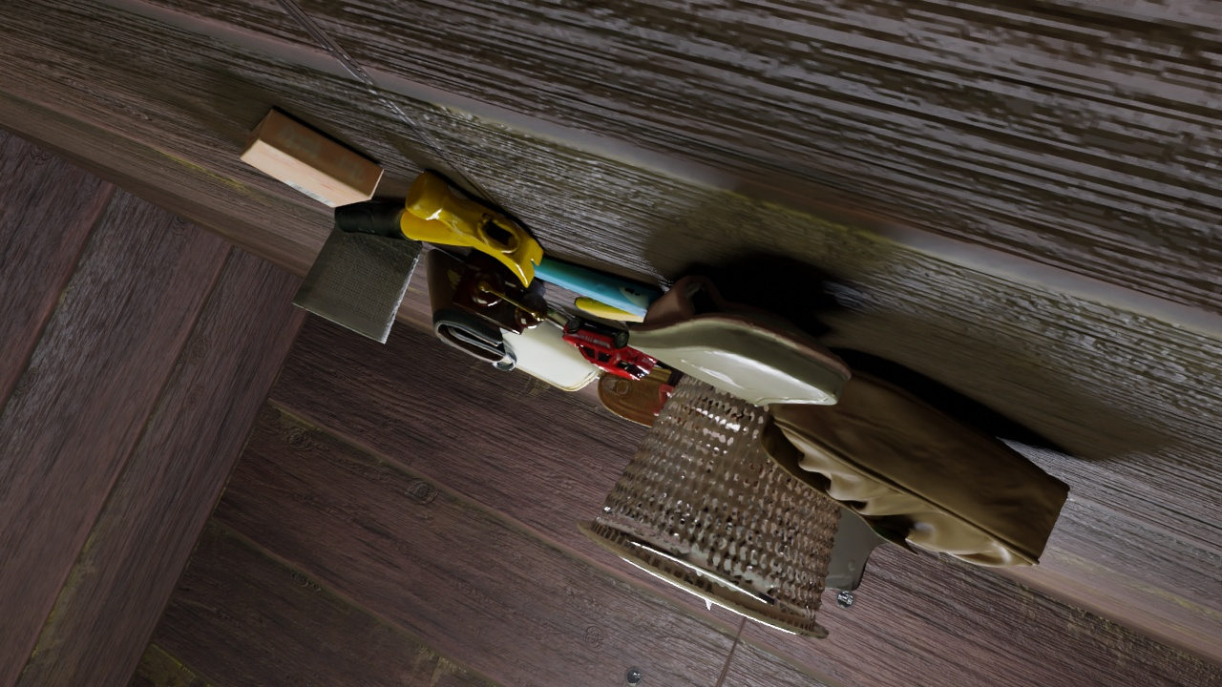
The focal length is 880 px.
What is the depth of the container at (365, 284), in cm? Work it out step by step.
Edge pixels: (402, 239), (364, 336)
Actual size ≈ 10.8 cm
Size in the image = √((402 − 364)² + (336 − 239)²) = 104 px
Depth = focal length × actual size ÷ size in the image = 880 × 10.8 ÷ 104 = 91.4 cm
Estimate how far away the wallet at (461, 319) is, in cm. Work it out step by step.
Edge pixels: (430, 250), (494, 364)
Actual size ≈ 13.6 cm
Size in the image = √((494 − 430)² + (364 − 250)²) = 131 px
Depth = focal length × actual size ÷ size in the image = 880 × 13.6 ÷ 131 = 91.4 cm
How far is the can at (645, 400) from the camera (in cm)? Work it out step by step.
Edge pixels: (597, 382), (678, 382)
Actual size ≈ 10.1 cm
Size in the image = 678 − 597 = 81 px
Depth = focal length × actual size ÷ size in the image = 880 × 10.1 ÷ 81 = 109.7 cm
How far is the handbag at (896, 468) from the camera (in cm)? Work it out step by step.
Edge pixels: (771, 408), (1044, 550)
Actual size ≈ 21.6 cm
Size in the image = √((1044 − 771)² + (550 − 408)²) = 308 px
Depth = focal length × actual size ÷ size in the image = 880 × 21.6 ÷ 308 = 61.7 cm
